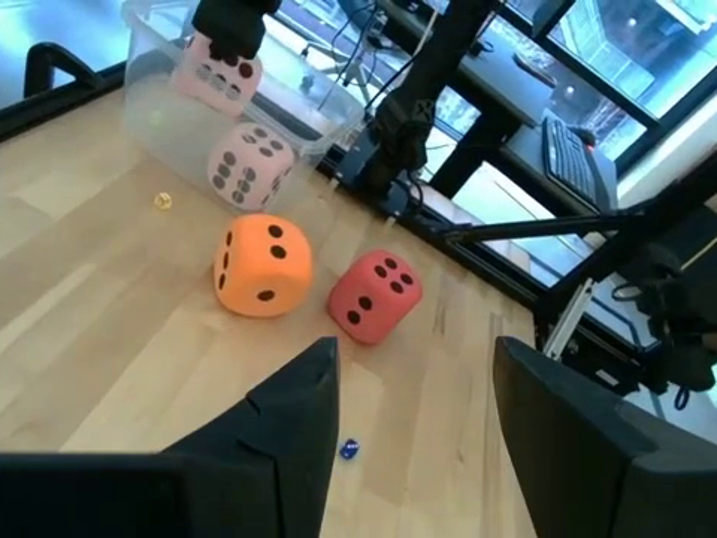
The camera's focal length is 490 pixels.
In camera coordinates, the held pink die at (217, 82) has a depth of 50.2cm.
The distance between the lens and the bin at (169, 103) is 54.1cm.
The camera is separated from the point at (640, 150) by 298.8cm.
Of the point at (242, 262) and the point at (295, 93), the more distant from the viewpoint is the point at (295, 93).
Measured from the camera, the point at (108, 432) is 36.5cm away.
